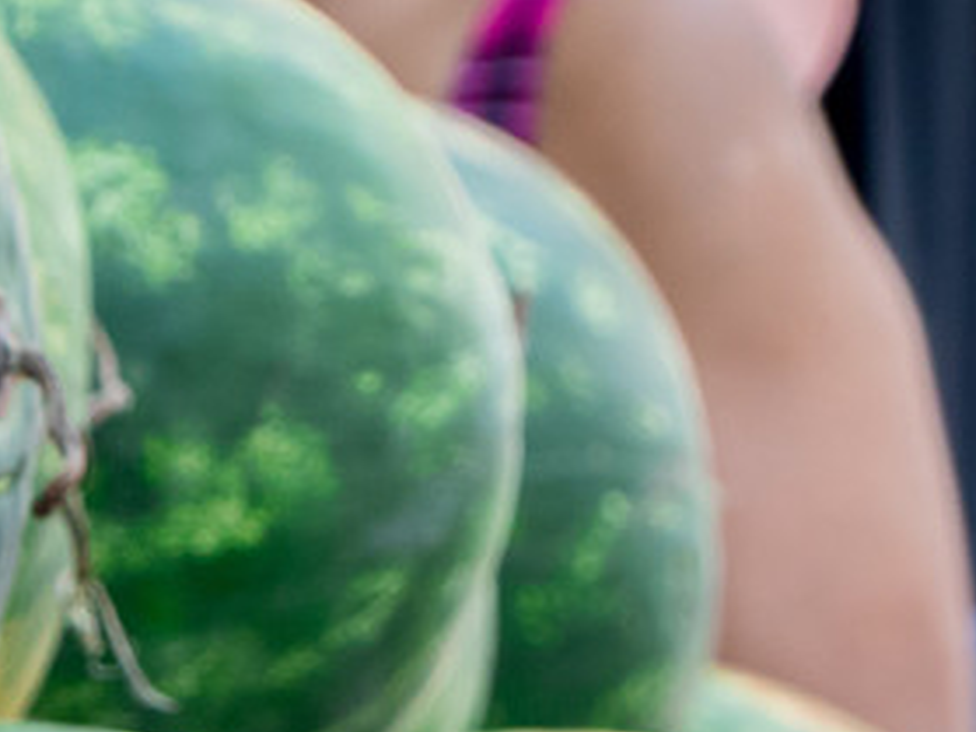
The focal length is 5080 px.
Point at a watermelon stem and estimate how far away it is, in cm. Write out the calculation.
Position in the image: (75, 506)
Opposite edges: (33, 344), (138, 705)
Size in pixels = √((138 − 33)² + (705 − 344)²) = 376 px
Actual size ≈ 10.0 cm
Distance from the camera = focal length × actual size ÷ size in pixels = 5080 × 10.0 ÷ 376 = 135.1 cm
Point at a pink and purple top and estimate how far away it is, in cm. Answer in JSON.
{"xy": [529, 19], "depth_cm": 205.0}
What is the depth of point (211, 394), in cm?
145.6
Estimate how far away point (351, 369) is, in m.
1.473
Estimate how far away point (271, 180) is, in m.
1.472
